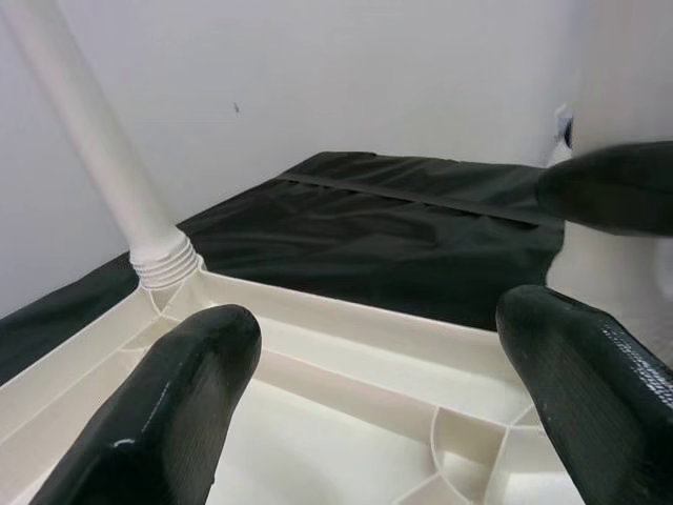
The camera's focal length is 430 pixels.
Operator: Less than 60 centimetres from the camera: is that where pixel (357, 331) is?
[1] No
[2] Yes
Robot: 2
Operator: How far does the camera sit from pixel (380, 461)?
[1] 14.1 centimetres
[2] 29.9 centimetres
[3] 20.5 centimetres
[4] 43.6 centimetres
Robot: 3
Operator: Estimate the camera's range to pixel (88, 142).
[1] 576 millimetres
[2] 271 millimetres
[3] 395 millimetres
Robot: 2
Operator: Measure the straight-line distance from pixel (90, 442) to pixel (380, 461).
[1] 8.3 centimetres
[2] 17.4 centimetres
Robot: 2
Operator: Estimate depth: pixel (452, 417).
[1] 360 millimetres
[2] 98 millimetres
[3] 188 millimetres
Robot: 3
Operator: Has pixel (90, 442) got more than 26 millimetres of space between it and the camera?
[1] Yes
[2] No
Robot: 1
